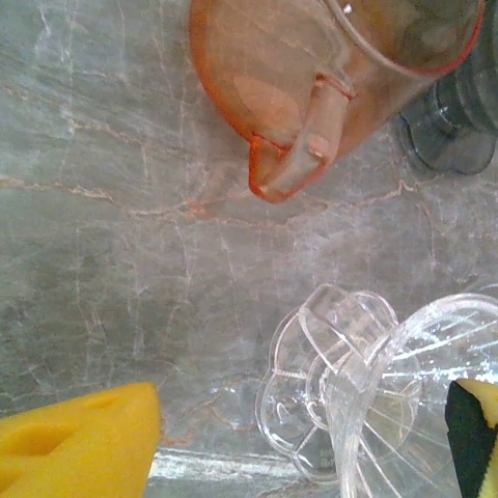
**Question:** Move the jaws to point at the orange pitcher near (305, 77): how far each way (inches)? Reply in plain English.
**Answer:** About 0.0 in to the right and 2.5 in up.

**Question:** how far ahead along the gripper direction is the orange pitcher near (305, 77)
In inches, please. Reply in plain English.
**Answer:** That'd be 3.2 in.

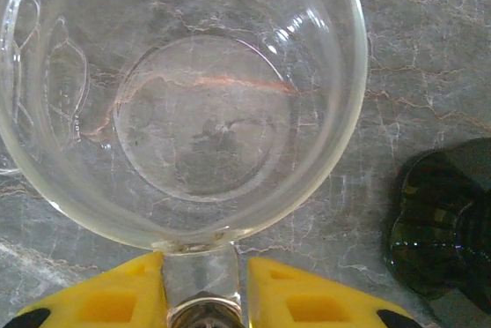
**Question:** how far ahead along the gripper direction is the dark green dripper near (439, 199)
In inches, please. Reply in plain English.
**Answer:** That'd be 2.2 in.

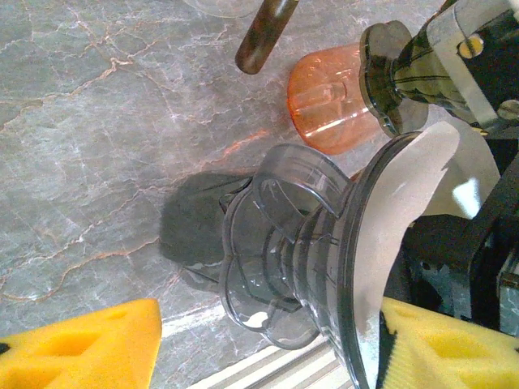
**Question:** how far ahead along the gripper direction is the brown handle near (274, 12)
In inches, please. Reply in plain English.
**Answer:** That'd be 6.7 in.

